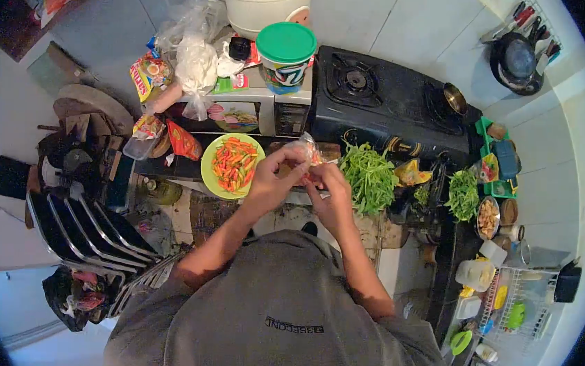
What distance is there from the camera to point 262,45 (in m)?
0.320

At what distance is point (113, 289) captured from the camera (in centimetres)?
58.8

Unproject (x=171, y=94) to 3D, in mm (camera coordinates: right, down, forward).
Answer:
(-301, -221, 439)

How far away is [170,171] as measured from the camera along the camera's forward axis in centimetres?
135.2

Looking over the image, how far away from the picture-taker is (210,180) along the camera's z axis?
66.8 cm

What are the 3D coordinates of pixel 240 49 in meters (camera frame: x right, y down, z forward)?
(-0.133, -0.346, 0.462)

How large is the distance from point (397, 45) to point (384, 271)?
5.029ft

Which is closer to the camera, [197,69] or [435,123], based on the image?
[197,69]

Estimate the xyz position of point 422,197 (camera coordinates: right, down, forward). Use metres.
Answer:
(0.503, 0.056, 0.719)

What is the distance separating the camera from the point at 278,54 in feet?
1.069

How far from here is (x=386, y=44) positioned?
69.6 cm

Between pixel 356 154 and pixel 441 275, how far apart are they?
136.4 cm

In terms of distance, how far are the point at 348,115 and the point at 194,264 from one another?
2.065 feet

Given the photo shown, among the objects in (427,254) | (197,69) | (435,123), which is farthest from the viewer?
(427,254)

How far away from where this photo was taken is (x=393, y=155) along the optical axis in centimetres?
72.0

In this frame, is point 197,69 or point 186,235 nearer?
point 197,69

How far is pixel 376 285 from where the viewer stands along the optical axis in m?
0.385

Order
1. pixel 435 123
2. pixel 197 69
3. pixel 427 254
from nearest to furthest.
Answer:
pixel 197 69 < pixel 435 123 < pixel 427 254

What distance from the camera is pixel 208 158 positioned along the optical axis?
2.227ft

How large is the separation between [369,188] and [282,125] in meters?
0.323

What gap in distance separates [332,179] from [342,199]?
3.9 cm

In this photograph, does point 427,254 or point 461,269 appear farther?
point 427,254

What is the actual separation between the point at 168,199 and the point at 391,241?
169.9 cm
